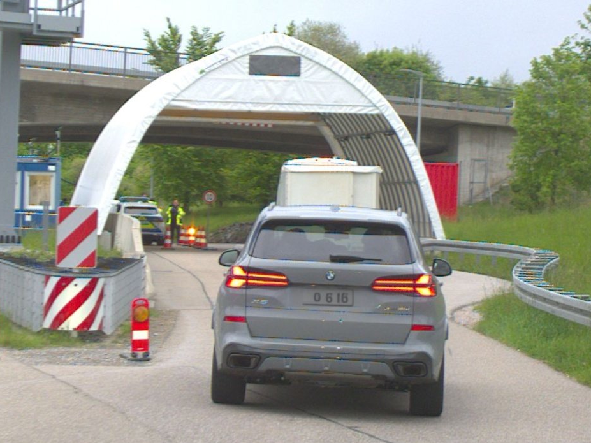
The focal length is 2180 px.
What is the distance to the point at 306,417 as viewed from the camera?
18.3 m

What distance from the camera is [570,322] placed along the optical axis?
29.3 meters

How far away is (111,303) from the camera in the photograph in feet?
89.9

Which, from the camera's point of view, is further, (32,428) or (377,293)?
(377,293)

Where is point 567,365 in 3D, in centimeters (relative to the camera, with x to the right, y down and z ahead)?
(322, 170, 2611)

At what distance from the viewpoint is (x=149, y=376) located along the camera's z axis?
2178 centimetres

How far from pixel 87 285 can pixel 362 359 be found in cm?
1042

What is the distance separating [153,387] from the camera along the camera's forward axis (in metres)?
20.3

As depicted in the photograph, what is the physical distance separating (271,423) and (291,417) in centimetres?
89

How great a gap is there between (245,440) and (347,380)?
2126mm

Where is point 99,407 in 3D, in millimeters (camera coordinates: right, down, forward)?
(-1592, 1505, 17678)

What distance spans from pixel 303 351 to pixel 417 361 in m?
0.90

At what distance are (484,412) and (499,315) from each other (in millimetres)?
17099

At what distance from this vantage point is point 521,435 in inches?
685

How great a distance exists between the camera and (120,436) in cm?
1547

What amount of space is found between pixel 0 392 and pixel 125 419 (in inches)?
99.5

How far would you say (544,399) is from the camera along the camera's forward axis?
68.6 ft

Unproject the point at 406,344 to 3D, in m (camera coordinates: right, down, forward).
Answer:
(0.88, 0.98, 17.50)

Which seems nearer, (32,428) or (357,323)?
(32,428)

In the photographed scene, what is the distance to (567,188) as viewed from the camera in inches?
2996
